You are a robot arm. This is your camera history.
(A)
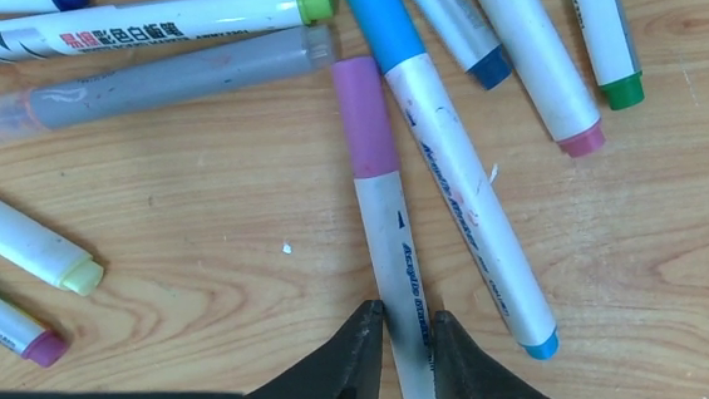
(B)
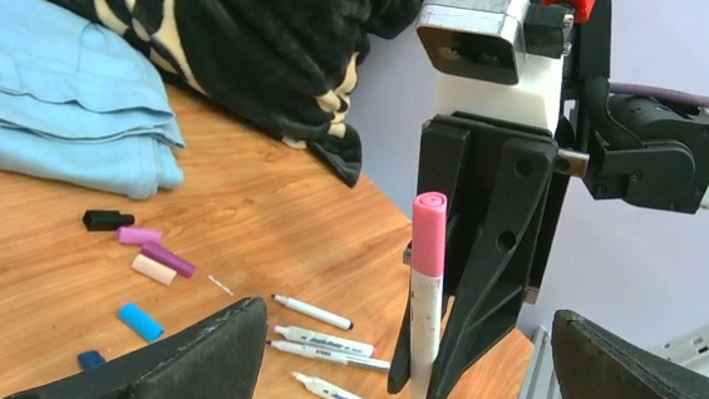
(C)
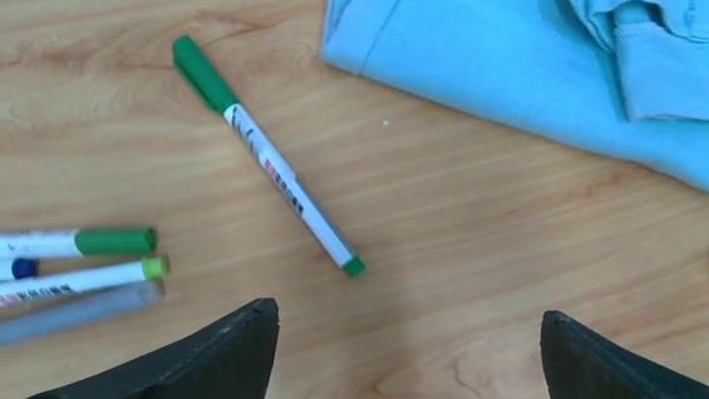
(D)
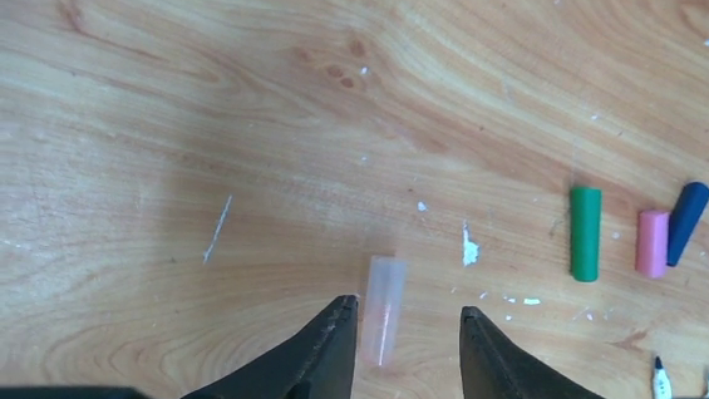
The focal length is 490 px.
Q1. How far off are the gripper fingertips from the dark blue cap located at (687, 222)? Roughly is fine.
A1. 16 centimeters

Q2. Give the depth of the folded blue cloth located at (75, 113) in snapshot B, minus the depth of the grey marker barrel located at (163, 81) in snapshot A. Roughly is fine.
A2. 27 centimeters

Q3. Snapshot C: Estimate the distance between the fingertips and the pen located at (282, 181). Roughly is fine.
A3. 11 centimeters

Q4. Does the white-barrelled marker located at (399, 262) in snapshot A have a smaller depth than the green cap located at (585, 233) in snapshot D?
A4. yes

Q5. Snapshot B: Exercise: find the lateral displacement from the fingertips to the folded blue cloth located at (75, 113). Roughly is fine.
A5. left by 28 centimeters

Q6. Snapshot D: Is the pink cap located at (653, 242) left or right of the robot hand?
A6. right

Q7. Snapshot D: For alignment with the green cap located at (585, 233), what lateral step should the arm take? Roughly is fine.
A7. right by 7 centimeters

